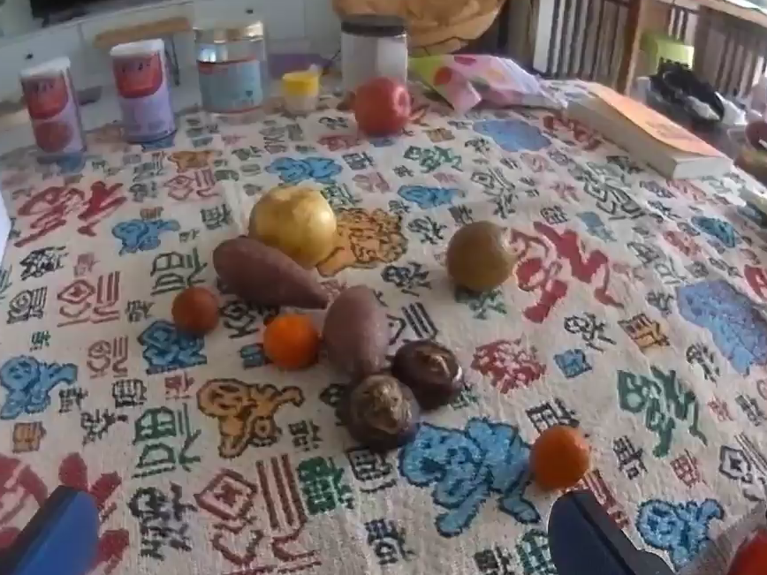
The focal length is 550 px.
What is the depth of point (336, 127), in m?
0.619
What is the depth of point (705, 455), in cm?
26.9
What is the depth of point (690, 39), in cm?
230.1
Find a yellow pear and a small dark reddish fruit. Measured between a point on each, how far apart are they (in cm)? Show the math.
Yellow pear: at (290, 220), depth ≈ 37.5 cm
Small dark reddish fruit: at (427, 367), depth ≈ 30.5 cm
Offset in the image plane ≈ 12.8 cm
Depth offset = 37.5 − 30.5 = 7.0 cm
Total distance = √(offset in the image plane² + depth offset²) = √(12.8² + 7.0²) = 14.6 cm
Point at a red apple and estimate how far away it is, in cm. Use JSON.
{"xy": [383, 100], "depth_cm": 55.9}
